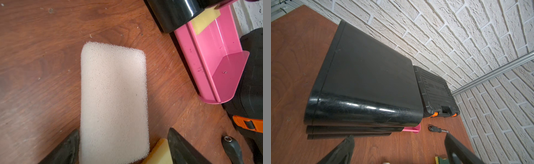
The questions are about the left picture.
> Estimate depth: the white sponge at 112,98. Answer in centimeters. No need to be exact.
around 10 centimeters
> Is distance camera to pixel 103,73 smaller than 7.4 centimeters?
no
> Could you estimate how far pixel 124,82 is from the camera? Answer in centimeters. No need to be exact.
around 11 centimeters
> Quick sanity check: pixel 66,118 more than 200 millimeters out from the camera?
no
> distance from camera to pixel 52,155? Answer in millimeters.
around 65 millimeters
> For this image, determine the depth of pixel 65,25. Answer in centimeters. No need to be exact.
around 10 centimeters
